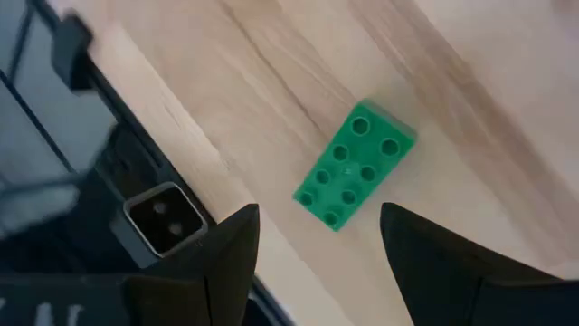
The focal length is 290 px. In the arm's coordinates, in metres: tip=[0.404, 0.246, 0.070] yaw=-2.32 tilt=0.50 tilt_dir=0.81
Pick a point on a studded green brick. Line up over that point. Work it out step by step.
Studded green brick: at (355, 165)
Where the gripper would land: (355, 174)
Error right in the image: about -0.001 m
Error up in the image: about 0.005 m
Image right, in the arm's axes = (cos(yaw), sin(yaw)) = (cos(-2.32), sin(-2.32)) = (-0.681, -0.732)
Image up, in the arm's axes = (-sin(yaw), cos(yaw)) = (0.732, -0.681)
Move = error right * image right + error up * image up = -0.001 * (-0.681, -0.732) + 0.005 * (0.732, -0.681) = (0.004, -0.003) m
Target = tip + move = (0.404, 0.246) + (0.004, -0.003) = (0.408, 0.243) m
Length of the move = sqrt(0.004^2 + (-0.003)^2) = 0.005 m
Already lined up (within 0.02 m)? 0.005 < 0.02, so yes
